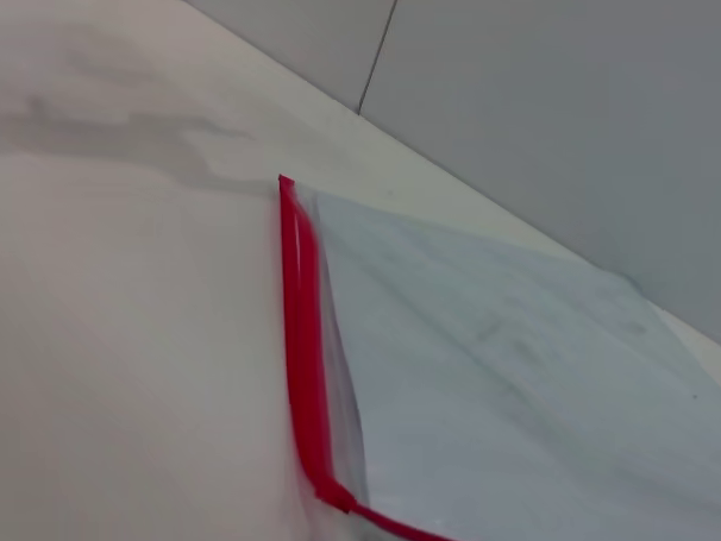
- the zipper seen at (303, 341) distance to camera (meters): 0.28
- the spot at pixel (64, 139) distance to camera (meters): 0.37
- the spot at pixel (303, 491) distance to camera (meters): 0.22
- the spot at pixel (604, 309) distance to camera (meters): 0.42
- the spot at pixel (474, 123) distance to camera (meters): 0.53
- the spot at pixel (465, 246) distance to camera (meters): 0.43
